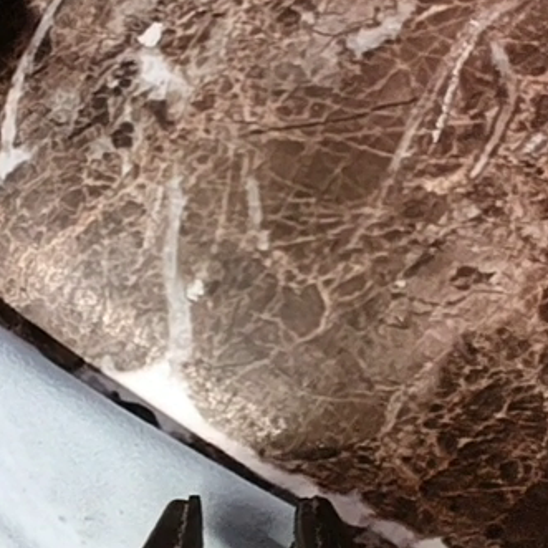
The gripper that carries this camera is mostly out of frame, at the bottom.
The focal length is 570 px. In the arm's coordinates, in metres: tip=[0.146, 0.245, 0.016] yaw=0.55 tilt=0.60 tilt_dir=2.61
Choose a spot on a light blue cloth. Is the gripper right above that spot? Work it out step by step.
Light blue cloth: pixel (47, 474)
Spot straight below the gripper: (261, 506)
Gap right in the picture ≈ -0.051 m
Gap up in the picture ≈ -0.001 m
Picture right, in the arm's axes = (cos(yaw), sin(yaw)) = (cos(0.55), sin(0.55)) = (0.853, 0.523)
Picture up, in the arm's axes = (-sin(yaw), cos(yaw)) = (-0.523, 0.853)
Move = gap right * picture right + gap up * picture up = -0.051 * (0.853, 0.523) + (-0.001) * (-0.523, 0.853) = (-0.043, -0.028) m
Target = tip + move = (0.146, 0.245) + (-0.043, -0.028) = (0.103, 0.217) m
Distance to move = sqrt((-0.043)^2 + (-0.028)^2) = 0.051 m
Lined up (within 0.02 m)? 0.051 >= 0.02, so no
